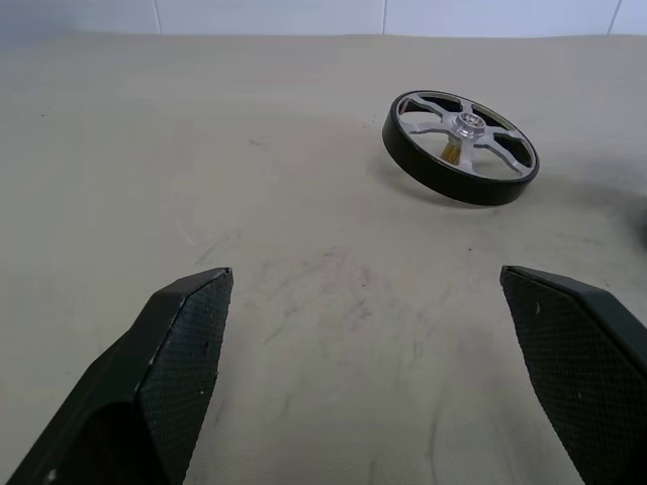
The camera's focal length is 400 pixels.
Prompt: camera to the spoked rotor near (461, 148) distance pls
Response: Maybe 19.6 centimetres.

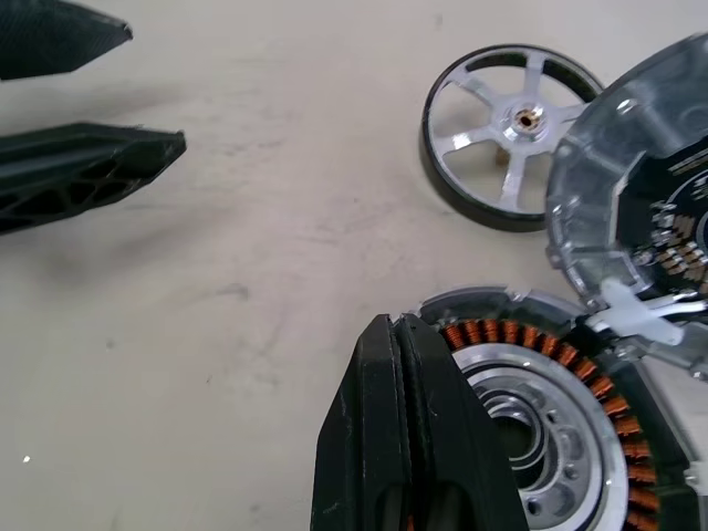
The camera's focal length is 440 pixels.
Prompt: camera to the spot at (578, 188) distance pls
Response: Maybe 9.8 centimetres.

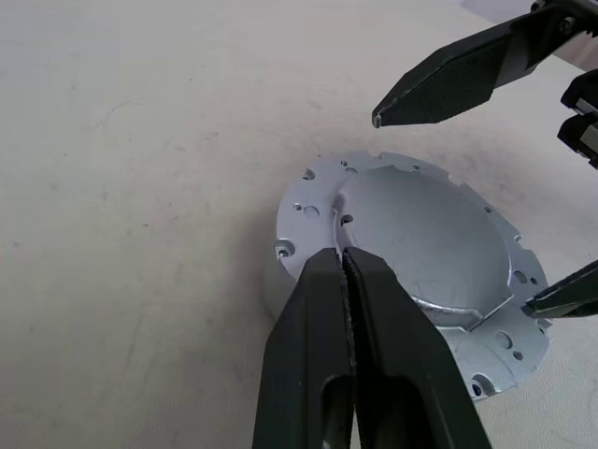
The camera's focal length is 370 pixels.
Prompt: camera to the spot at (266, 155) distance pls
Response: Maybe 17.4 centimetres.

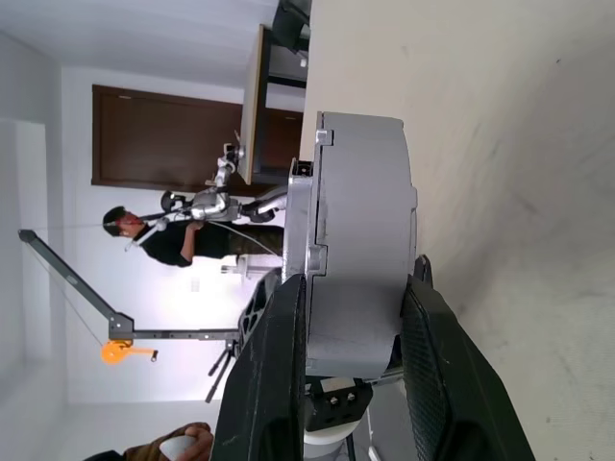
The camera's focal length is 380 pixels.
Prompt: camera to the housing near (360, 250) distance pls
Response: Maybe 9.0 centimetres.

